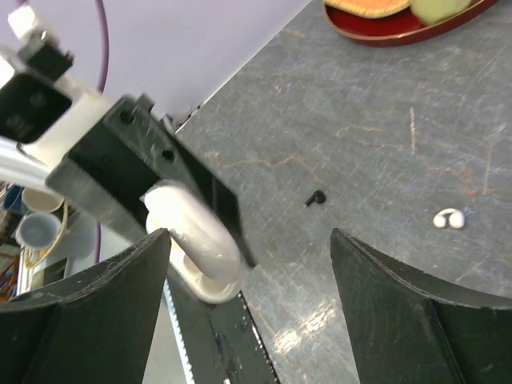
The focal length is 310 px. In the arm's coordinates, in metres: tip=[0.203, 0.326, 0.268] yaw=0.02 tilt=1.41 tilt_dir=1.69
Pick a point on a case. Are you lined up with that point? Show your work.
Case: pixel (198, 240)
Where the gripper would land if lowered vertically: (375, 309)
Error right in the picture ~ -0.024 m
Error up in the picture ~ -0.001 m
Picture right, in the arm's axes = (cos(yaw), sin(yaw)) = (cos(0.02), sin(0.02)) = (1.000, 0.020)
Picture up, in the arm's axes = (-sin(yaw), cos(yaw)) = (-0.020, 1.000)
Move = error right * picture right + error up * picture up = -0.024 * (1.000, 0.020) + (-0.001) * (-0.020, 1.000) = (-0.024, -0.001) m
Goal = tip + move = (0.203, 0.326) + (-0.024, -0.001) = (0.179, 0.325) m
Length of the move = sqrt((-0.024)**2 + (-0.001)**2) = 0.024 m
Lined up (within 0.02 m)? 0.024 >= 0.02, so no
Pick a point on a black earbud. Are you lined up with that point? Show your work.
Black earbud: pixel (317, 197)
Where the gripper would land if lowered vertically: (375, 309)
Error right in the picture ~ -0.047 m
Error up in the picture ~ 0.147 m
Picture right, in the arm's axes = (cos(yaw), sin(yaw)) = (cos(0.02), sin(0.02)) = (1.000, 0.020)
Picture up, in the arm's axes = (-sin(yaw), cos(yaw)) = (-0.020, 1.000)
Move = error right * picture right + error up * picture up = -0.047 * (1.000, 0.020) + 0.147 * (-0.020, 1.000) = (-0.050, 0.146) m
Goal = tip + move = (0.203, 0.326) + (-0.050, 0.146) = (0.153, 0.472) m
Length of the move = sqrt((-0.050)**2 + 0.146**2) = 0.154 m
Lined up (within 0.02 m)? 0.154 >= 0.02, so no
